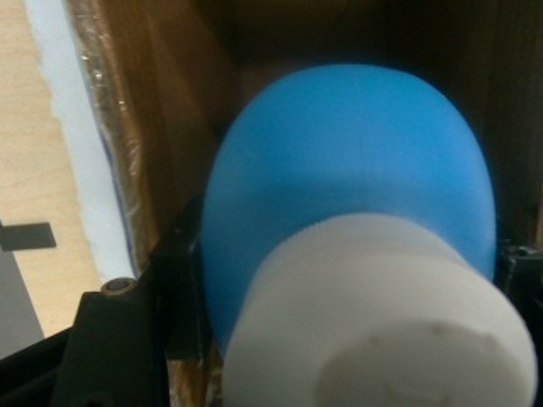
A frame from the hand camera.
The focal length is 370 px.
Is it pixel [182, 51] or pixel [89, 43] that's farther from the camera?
Pixel [182, 51]
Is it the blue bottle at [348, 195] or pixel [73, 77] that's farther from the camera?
Pixel [73, 77]
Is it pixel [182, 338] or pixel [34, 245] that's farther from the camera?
Pixel [34, 245]
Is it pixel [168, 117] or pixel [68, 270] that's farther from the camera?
Pixel [68, 270]
